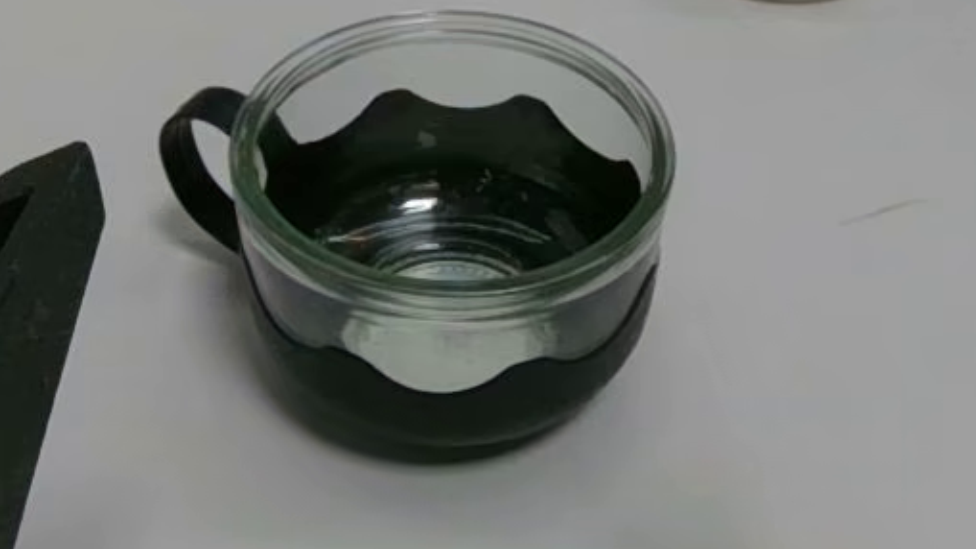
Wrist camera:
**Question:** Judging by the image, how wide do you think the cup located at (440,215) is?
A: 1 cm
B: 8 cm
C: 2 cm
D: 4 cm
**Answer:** B

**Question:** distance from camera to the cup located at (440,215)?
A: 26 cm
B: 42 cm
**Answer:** A

